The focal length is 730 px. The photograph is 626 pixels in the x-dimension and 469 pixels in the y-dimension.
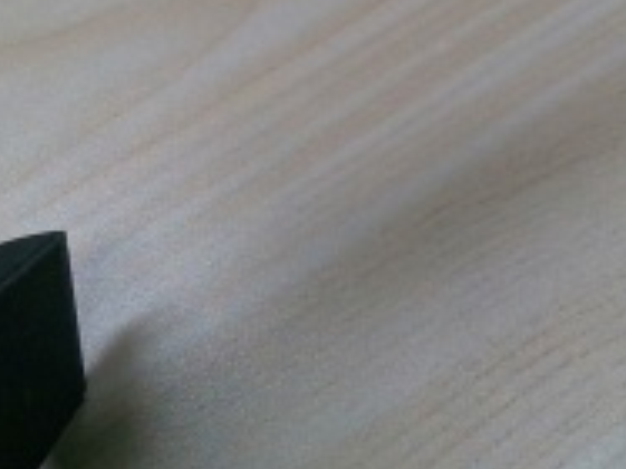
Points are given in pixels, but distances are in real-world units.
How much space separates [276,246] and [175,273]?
20 millimetres

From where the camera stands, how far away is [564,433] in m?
0.124

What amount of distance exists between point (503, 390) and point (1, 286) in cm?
8.5

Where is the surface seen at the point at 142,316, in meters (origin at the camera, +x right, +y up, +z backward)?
(-0.032, -0.015, -0.138)

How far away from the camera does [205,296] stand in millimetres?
139

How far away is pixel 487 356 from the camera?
5.14 inches

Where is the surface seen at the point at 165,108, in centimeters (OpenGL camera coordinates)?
(-3.1, 2.7, -15.8)

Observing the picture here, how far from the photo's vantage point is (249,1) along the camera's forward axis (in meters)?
0.169

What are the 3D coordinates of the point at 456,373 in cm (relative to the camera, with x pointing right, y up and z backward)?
(2.6, -2.5, -13.0)

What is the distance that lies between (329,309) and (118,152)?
56 mm

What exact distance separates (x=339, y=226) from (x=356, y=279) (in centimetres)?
1.2

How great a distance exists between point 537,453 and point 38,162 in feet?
0.370

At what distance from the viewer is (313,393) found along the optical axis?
0.427ft

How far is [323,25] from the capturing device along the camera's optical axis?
164 millimetres

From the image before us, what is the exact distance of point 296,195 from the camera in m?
0.147

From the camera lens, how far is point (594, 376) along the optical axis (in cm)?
12.8

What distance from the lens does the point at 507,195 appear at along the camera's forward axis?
0.470ft

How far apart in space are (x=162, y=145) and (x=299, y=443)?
0.068 m
